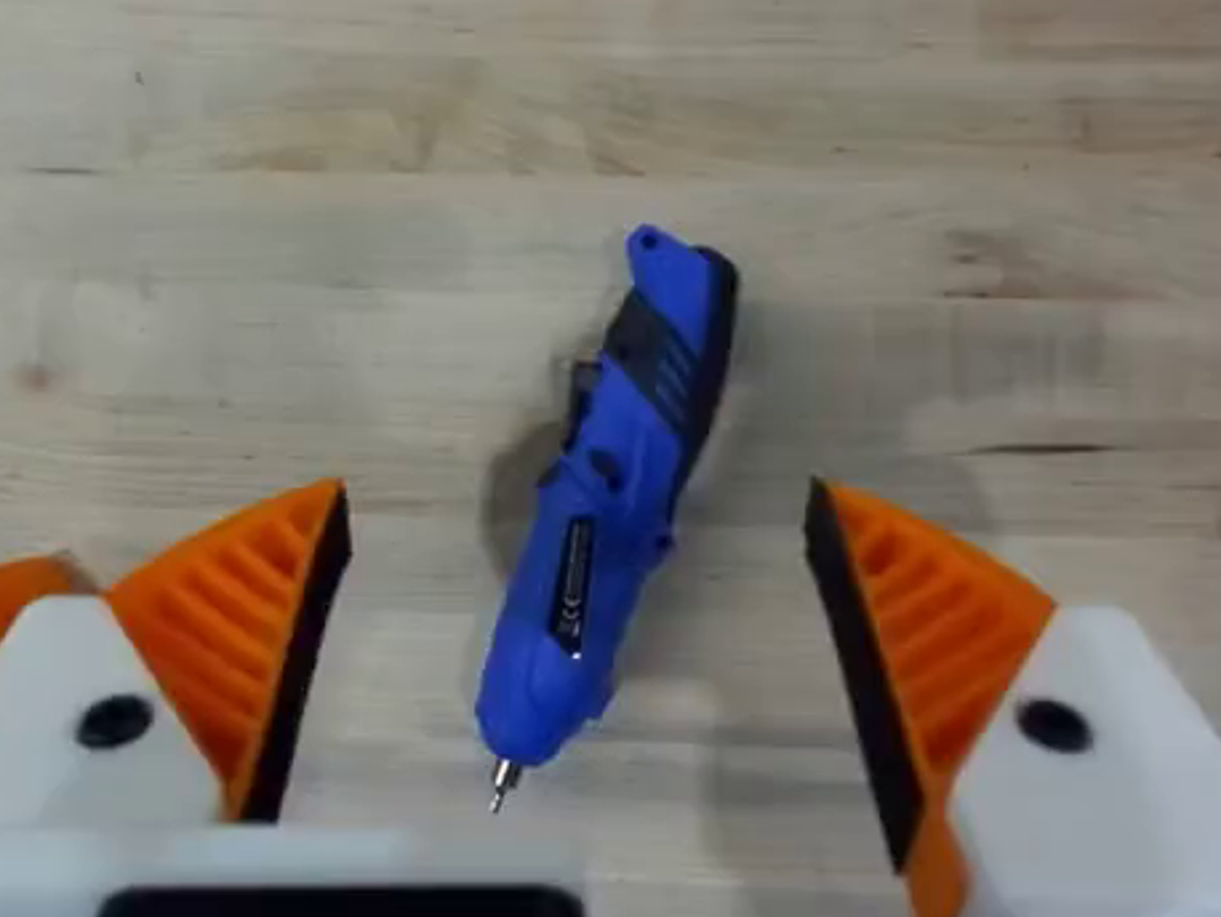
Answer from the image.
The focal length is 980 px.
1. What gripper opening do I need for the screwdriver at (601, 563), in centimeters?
Roughly 5.2 cm.
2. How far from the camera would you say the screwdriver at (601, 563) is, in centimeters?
Around 35.4 cm.
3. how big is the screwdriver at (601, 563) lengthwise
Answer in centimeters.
Around 21.9 cm long.
